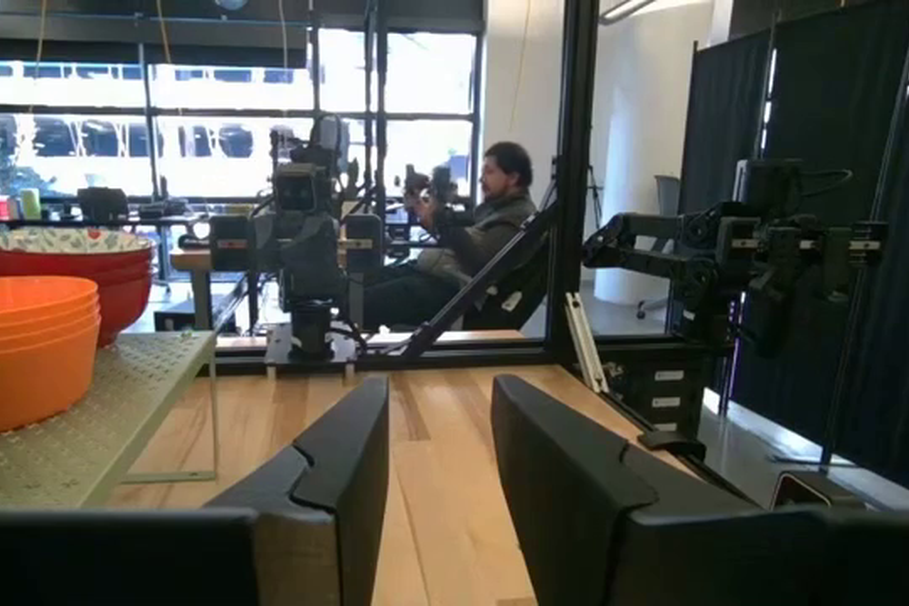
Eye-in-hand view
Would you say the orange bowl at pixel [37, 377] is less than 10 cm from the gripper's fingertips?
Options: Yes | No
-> No
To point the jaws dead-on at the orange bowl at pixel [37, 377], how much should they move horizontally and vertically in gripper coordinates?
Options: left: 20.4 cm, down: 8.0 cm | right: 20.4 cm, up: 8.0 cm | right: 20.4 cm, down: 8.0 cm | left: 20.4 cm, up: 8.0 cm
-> left: 20.4 cm, down: 8.0 cm
